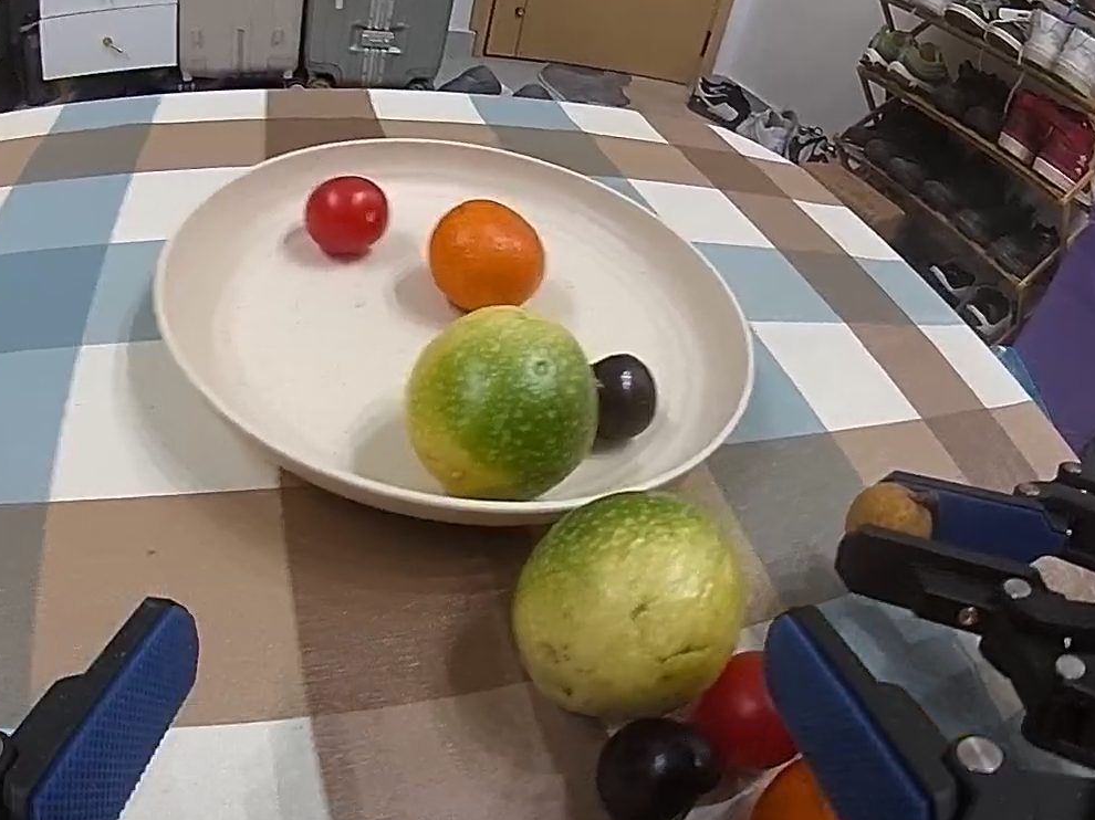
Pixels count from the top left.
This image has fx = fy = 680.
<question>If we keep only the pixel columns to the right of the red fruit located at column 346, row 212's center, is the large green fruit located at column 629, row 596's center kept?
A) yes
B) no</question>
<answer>A</answer>
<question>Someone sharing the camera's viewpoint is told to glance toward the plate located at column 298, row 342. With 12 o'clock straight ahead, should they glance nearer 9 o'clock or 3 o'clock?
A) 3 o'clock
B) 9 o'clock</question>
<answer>B</answer>
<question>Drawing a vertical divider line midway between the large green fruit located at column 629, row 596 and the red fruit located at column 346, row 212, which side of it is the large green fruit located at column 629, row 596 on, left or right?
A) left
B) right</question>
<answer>B</answer>
